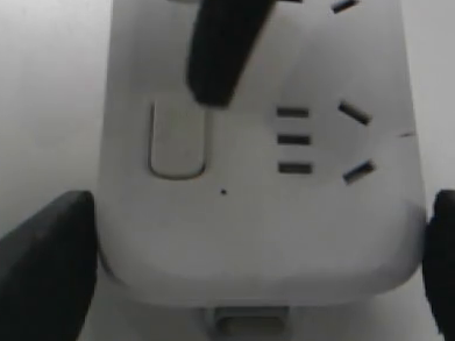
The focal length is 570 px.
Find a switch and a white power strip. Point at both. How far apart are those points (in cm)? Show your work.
Switch: at (180, 120), depth ≈ 11.5 cm
White power strip: at (281, 199), depth ≈ 11.2 cm
Difference in the image plane ≈ 2.5 cm
Depth difference = 11.5 − 11.2 = 0.3 cm
Distance = √(difference in the image plane² + depth difference²) = √(2.5² + 0.3²) = 2.5 cm
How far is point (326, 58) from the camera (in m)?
0.12
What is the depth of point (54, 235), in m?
0.10
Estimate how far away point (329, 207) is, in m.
0.11
